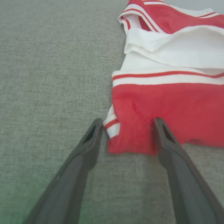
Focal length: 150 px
In camera coordinates, the garment at (207, 105) has a depth of 111 millimetres.
As the crow flies, the garment at (207, 105) to the point at (107, 213) is 103 millimetres.
The photo places the point at (98, 141) at a depth of 93 millimetres.
In the real scene, the point at (89, 185) and the point at (137, 176) are separated by 30 millimetres, point to point.
Of the point at (89, 185) and the point at (222, 92), the shallower in depth is the point at (89, 185).
Judging by eye, the point at (166, 89) is 112 millimetres from the camera.
